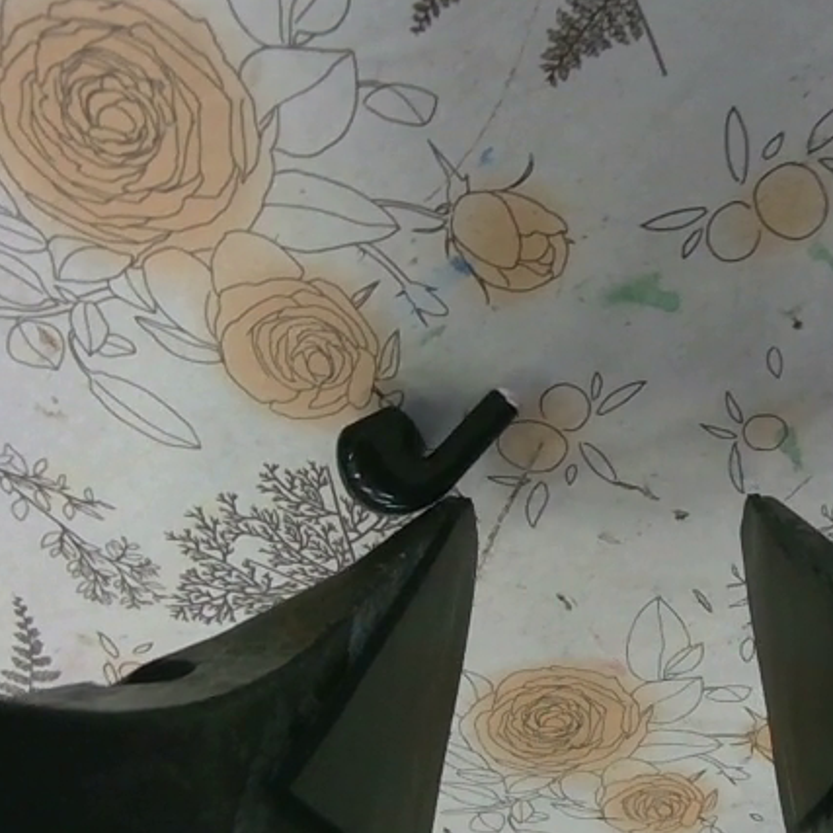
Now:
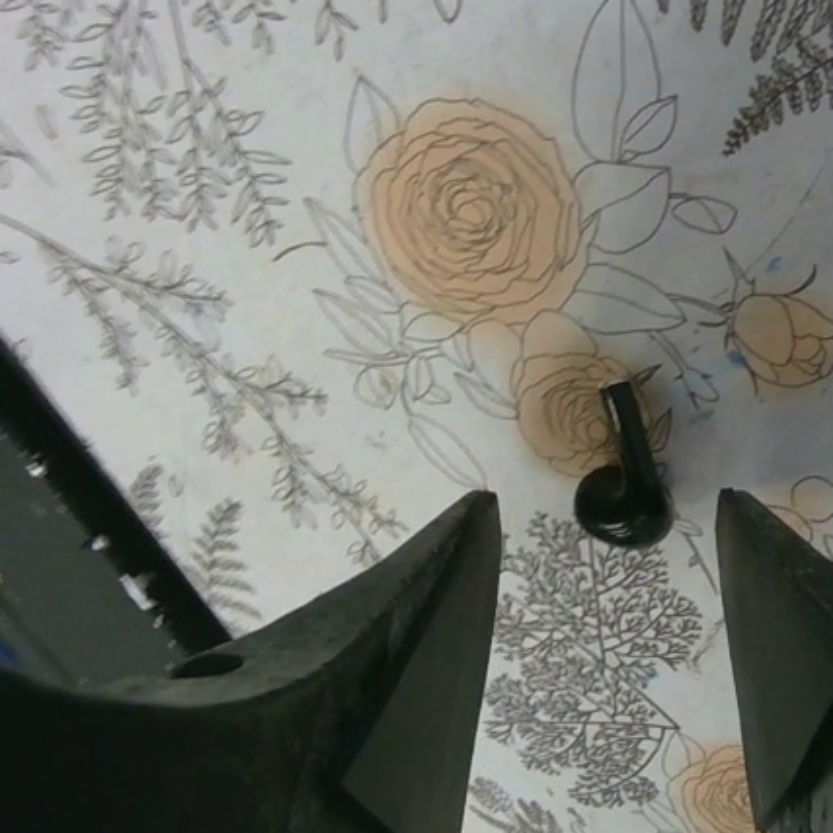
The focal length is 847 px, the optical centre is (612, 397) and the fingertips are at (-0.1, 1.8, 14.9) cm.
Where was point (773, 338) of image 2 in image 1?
[498, 239]
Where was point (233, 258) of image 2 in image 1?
out of view
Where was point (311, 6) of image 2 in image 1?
out of view
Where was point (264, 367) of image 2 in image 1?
out of view
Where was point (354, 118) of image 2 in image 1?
out of view
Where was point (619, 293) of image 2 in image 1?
[317, 203]
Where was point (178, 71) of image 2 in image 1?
out of view
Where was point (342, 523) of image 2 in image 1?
[27, 513]
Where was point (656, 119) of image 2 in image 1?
out of view
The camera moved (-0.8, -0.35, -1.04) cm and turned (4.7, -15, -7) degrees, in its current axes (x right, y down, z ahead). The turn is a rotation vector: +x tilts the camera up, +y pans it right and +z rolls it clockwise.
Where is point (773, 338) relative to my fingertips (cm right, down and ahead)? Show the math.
Match in image 1: (498, 239)
Lens distortion: small
Without the rotation = (498, 239) rotated by (-4.7, 15, 7) degrees = (736, 311)
Parallax in x = 736 - 773 = -37 px
Pixels from centre = 736 - 612 = 124 px
Depth = (focal length * move right - pixels from centre * move ahead) / parallax = (847 * (-0.8) - 124 * (-1.04)) / (-37) = (-677.6 - (-128.96)) / (-37) = -548.64 / (-37) = 14.8 cm
Right of the camera = (x - centre x) * depth / focal length = (773 - 612) * 14.8 / 847 = 2.8 cm
Down from the camera = (y - centre y) * depth / focal length = (338 - 397) * 14.8 / 847 = -1.0 cm
From the fingertips = (right, down, depth) - fingertips = (2.8, -1.0, 14.8) - (-0.1, 1.8, 14.9) = (2.9, -2.8, -0.1) cm
Between the fingers? no
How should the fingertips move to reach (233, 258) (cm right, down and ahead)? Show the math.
Match in image 1: out of view, so can't triangulate
Depth by eye ~ 15.9 cm
Right of the camera = (x - centre x) * depth / focal length = (233 - 612) * 15.9 / 847 = -7.1 cm
Down from the camera = (y - centre y) * depth / focal length = (258 - 397) * 15.9 / 847 = -2.6 cm
From the fingertips = (right, down, depth) - fingertips = (-7.1, -2.6, 15.9) - (-0.1, 1.8, 14.9) = (-7.0, -4.4, 1.0) cm
Between the fingers? no
